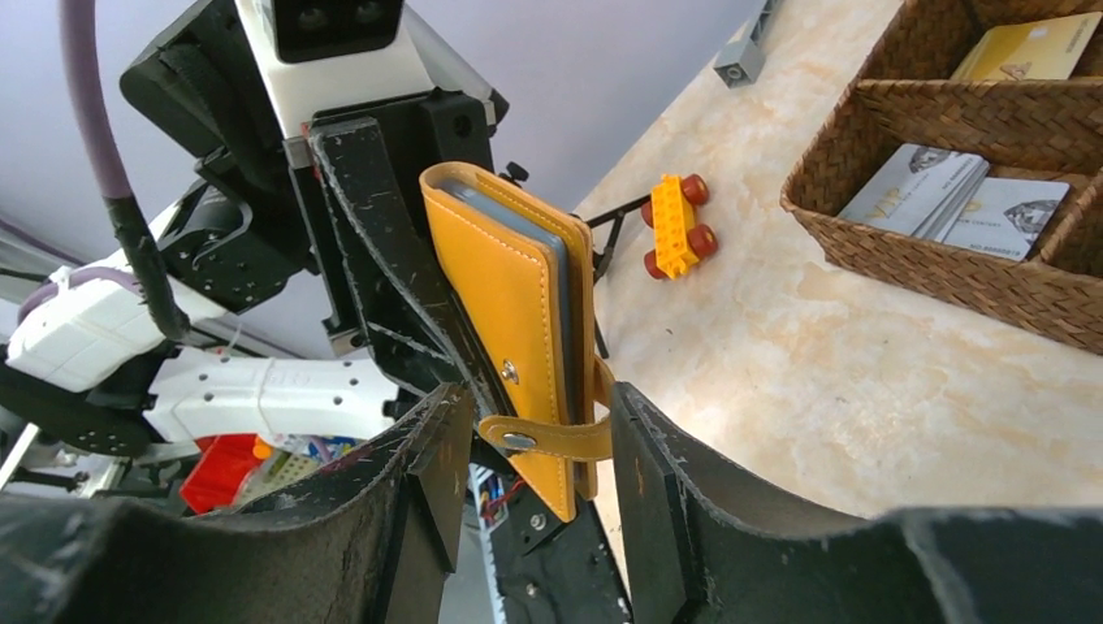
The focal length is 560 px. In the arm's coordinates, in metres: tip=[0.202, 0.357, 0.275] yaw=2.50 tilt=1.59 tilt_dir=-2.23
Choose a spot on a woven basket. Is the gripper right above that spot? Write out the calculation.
Woven basket: at (1028, 122)
Going straight down, the gripper lands at: (566, 410)
Error right in the picture ~ 0.170 m
Error up in the picture ~ 0.190 m
Picture right, in the arm's axes = (cos(yaw), sin(yaw)) = (cos(2.50), sin(2.50)) = (-0.801, 0.598)
Picture up, in the arm's axes = (-sin(yaw), cos(yaw)) = (-0.598, -0.801)
Move = error right * picture right + error up * picture up = 0.170 * (-0.801, 0.598) + 0.190 * (-0.598, -0.801) = (-0.250, -0.051) m
Goal = tip + move = (0.202, 0.357) + (-0.250, -0.051) = (-0.048, 0.306) m
Length of the move = sqrt((-0.250)**2 + (-0.051)**2) = 0.255 m
Lined up (within 0.02 m)? 0.255 >= 0.02, so no
